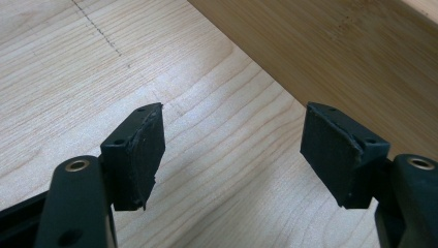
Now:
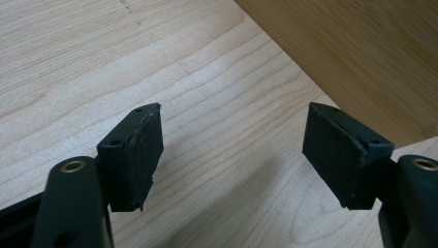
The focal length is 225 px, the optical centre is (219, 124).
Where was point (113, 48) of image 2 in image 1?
[104, 94]
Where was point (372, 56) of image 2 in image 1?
[362, 91]
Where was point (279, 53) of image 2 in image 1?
[270, 83]
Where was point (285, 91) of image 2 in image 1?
[279, 123]
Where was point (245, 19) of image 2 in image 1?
[234, 50]
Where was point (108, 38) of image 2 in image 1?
[100, 85]
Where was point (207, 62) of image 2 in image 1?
[198, 100]
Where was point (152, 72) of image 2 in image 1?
hidden
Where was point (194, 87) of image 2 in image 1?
[188, 128]
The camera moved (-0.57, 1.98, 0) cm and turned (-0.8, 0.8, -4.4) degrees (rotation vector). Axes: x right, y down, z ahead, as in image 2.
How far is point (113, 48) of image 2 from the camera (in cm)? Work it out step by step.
Match in image 1: (104, 94)
Lens distortion: small
With the camera's turn undone = (104, 94) rotated by (0.8, -0.8, 4.4) degrees = (103, 82)
Shift in y = 82 - 48 = 34 px
Pixels from centre = 82 - 124 = -42 px
Depth = (focal length × move down - pixels from centre × move ahead) / shift = (225 × 1.98 - (-42) × 0) / 34 = (445.5 - 0) / 34 = 445.5 / 34 = 13.1 cm
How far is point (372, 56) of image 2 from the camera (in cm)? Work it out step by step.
Match in image 1: (362, 91)
Lens distortion: small
With the camera's turn undone = (362, 91) rotated by (0.8, -0.8, 4.4) degrees = (360, 99)
Shift in y = 99 - 56 = 43 px
Pixels from centre = 99 - 124 = -25 px
Depth = (focal length × move down - pixels from centre × move ahead) / shift = (225 × 1.98 - (-25) × 0) / 43 = (445.5 - 0) / 43 = 445.5 / 43 = 10.4 cm
